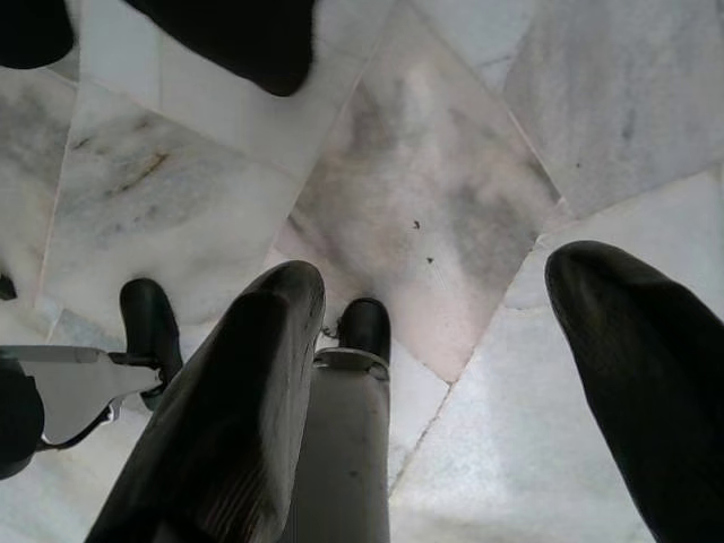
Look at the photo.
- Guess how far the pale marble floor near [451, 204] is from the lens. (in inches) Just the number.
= 23.7
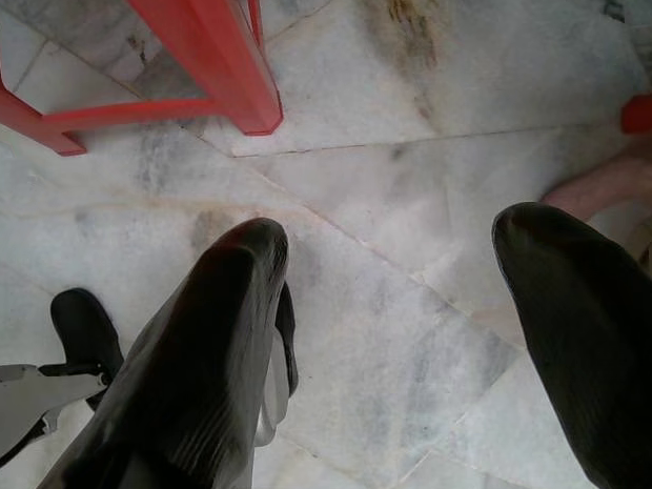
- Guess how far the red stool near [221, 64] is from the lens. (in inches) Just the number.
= 14.9
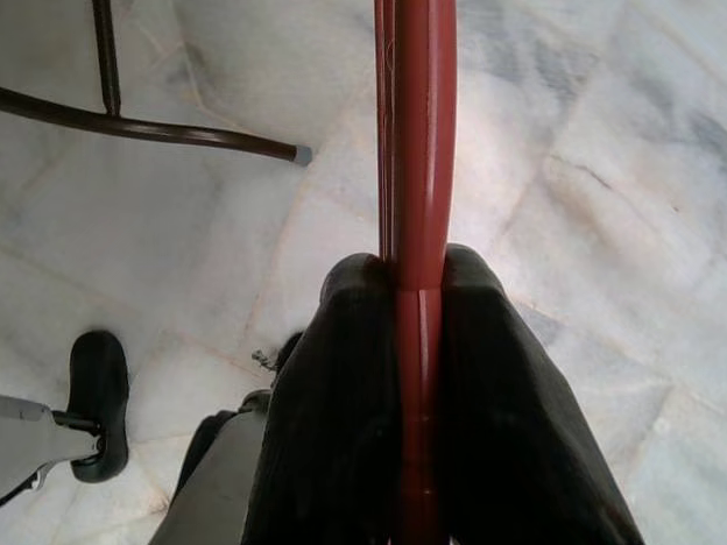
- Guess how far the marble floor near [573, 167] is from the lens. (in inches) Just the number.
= 24.5
